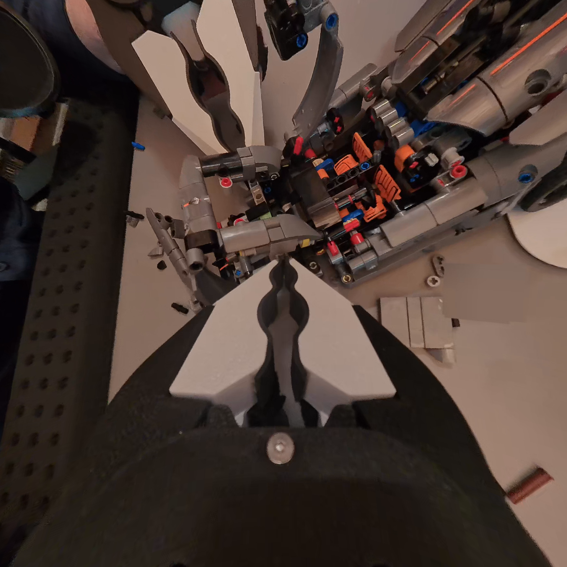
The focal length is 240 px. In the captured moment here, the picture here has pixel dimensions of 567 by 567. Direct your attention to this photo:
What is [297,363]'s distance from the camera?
0.244 ft

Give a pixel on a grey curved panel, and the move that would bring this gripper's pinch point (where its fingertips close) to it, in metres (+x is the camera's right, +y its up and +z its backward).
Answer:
(264, 234), offset (-0.011, 0.011, 0.025)

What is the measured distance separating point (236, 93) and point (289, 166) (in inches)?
2.18

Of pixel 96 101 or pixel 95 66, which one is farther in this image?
pixel 96 101

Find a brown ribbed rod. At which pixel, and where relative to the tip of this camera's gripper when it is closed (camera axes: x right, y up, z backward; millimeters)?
(529, 488), offset (126, -120, 30)

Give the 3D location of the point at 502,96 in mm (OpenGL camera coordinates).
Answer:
(95, 81, -104)

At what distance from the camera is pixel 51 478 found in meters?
0.185

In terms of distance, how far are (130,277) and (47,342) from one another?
0.090 metres

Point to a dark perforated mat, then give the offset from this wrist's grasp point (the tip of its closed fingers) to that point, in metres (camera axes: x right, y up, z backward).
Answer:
(67, 276), offset (-0.212, -0.008, -0.081)

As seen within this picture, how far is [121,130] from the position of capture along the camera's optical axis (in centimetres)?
27.7

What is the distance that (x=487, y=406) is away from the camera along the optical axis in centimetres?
13.8

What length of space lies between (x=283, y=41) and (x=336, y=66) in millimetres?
30

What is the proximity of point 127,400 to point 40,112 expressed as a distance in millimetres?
312

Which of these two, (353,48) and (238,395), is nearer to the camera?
(238,395)

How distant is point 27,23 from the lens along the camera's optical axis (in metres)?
0.201

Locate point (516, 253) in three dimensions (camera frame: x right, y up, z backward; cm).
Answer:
(14.8, 1.9, -15.1)

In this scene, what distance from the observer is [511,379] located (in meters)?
0.137

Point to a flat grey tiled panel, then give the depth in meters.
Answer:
(415, 320), 0.151 meters

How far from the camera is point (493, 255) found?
0.154 meters

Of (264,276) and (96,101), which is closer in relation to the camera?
(264,276)

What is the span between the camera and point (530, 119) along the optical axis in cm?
10.4
